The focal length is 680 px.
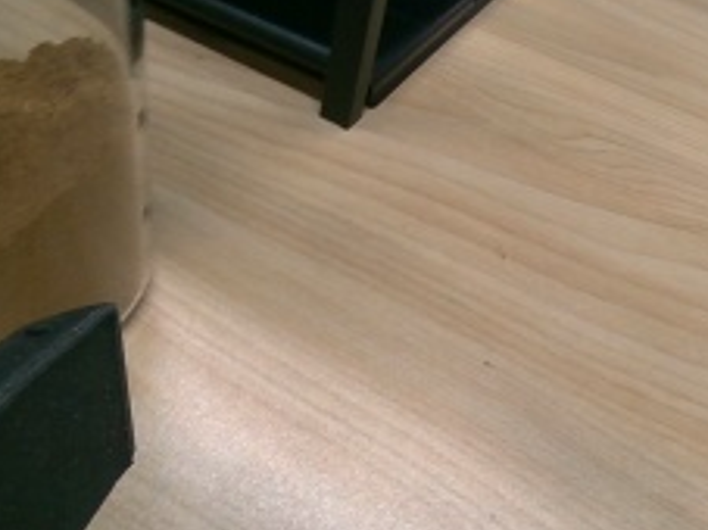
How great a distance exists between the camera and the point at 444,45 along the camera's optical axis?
0.154 metres

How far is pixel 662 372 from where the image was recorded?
9.5 centimetres

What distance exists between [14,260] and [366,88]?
0.237 feet

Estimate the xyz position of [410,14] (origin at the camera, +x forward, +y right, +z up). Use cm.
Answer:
(14.3, 1.2, 5.3)

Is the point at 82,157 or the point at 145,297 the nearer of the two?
the point at 82,157

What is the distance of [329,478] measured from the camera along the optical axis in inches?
2.92

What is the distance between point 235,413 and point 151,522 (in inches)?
0.59

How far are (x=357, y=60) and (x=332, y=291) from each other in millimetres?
42

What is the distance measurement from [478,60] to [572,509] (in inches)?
4.16

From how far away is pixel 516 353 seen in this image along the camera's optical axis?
92mm

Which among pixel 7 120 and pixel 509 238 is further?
pixel 509 238

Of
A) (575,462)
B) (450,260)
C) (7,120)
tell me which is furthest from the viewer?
(450,260)

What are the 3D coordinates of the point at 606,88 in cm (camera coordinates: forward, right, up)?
(15.5, 5.9, 4.1)

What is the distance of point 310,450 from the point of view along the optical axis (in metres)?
0.076

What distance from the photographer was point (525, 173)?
12.4 cm

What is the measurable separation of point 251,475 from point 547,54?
5.08 inches

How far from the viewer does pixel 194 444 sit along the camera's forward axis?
7.4 centimetres

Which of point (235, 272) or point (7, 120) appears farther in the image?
point (235, 272)

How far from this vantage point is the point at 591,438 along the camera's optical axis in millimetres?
85

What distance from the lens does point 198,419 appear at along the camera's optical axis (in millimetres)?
76

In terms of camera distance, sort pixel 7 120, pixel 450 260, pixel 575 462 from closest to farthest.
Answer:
pixel 7 120
pixel 575 462
pixel 450 260

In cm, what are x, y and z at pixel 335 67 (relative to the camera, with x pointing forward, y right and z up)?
(11.6, -0.3, 3.3)
